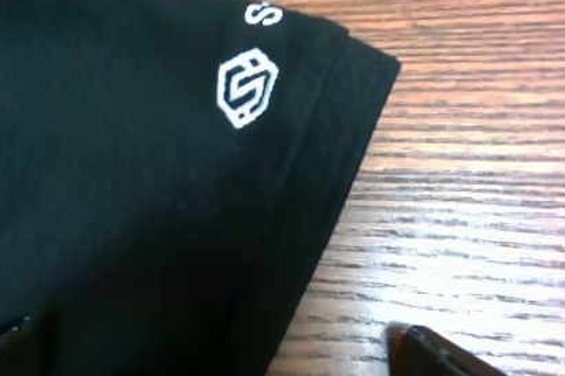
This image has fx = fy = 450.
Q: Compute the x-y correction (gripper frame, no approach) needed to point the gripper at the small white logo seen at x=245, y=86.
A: Right by 0.7 cm, then up by 4.5 cm
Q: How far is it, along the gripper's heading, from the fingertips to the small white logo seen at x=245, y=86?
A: About 4.3 cm
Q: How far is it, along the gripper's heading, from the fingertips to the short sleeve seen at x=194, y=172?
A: About 3.0 cm
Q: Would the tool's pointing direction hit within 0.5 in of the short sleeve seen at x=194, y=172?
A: No
